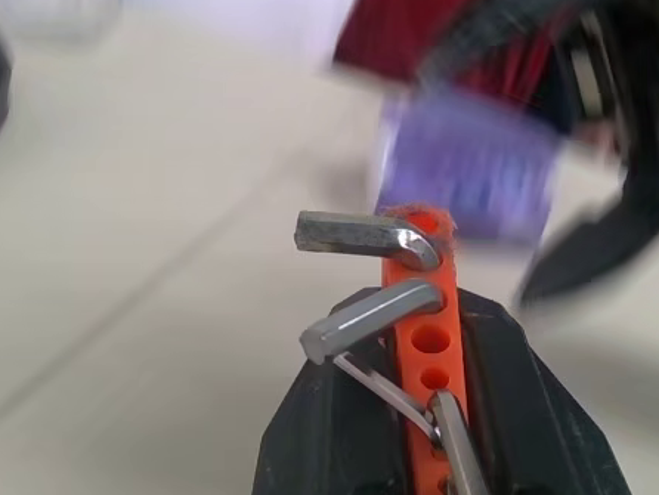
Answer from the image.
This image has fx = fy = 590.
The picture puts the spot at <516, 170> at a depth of 15 inches.
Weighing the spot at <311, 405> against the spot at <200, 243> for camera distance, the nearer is the spot at <311, 405>.
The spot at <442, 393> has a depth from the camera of 3 inches.
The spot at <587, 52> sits 7 inches from the camera.
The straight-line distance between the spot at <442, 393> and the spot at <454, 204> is 12 inches.
